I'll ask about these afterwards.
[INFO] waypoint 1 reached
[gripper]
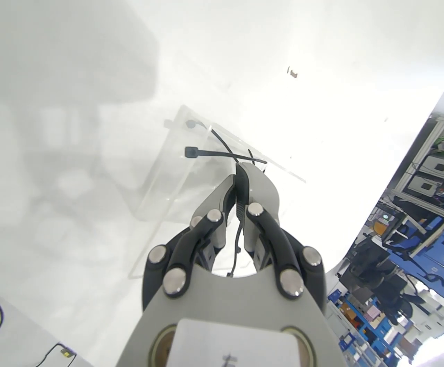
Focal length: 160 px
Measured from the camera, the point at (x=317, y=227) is 11.3 in away.
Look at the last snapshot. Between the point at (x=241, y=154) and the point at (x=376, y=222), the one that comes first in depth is the point at (x=241, y=154).
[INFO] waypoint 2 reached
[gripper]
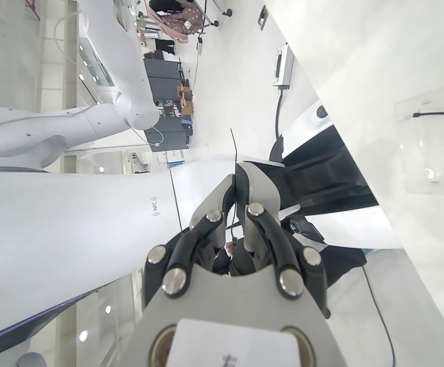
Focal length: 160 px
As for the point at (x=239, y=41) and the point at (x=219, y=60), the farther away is the point at (x=219, y=60).
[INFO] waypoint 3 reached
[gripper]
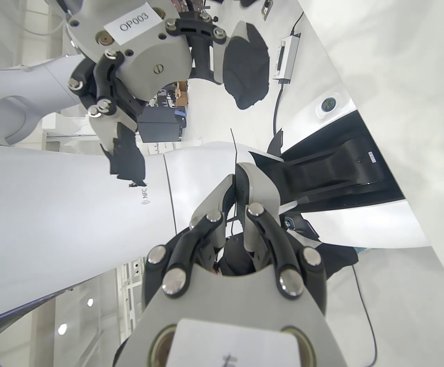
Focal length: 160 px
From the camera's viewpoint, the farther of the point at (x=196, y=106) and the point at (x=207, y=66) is the point at (x=196, y=106).
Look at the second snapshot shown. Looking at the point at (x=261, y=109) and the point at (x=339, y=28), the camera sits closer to the point at (x=339, y=28).
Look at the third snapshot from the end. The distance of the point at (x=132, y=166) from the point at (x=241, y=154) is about 3.2 in.
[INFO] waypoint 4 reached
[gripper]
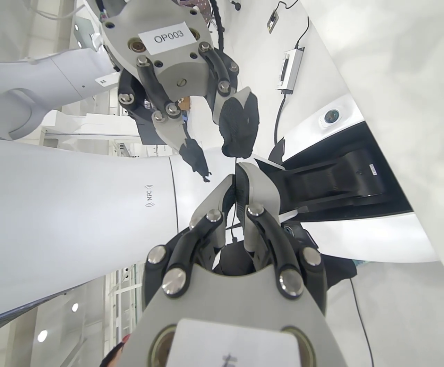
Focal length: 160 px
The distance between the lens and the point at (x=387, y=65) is 7.9 in.
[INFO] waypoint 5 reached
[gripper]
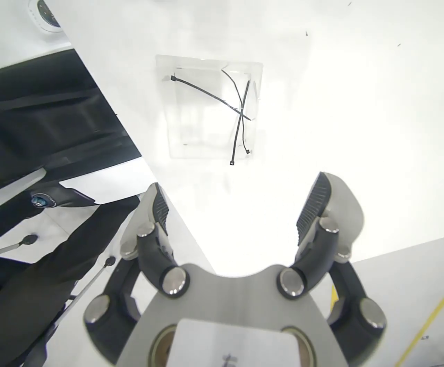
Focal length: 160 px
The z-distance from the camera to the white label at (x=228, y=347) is 1.7 in.
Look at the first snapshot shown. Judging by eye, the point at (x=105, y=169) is 3.6 in from the camera.
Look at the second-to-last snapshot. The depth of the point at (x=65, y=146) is 174.2 in.
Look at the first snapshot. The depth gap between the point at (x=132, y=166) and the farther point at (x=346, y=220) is 9.8 in.
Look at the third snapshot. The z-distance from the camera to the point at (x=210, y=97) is 100.9 in.
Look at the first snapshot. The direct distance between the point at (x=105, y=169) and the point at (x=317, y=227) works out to 12.6 in.
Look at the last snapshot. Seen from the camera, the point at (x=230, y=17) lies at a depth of 6.0 in.
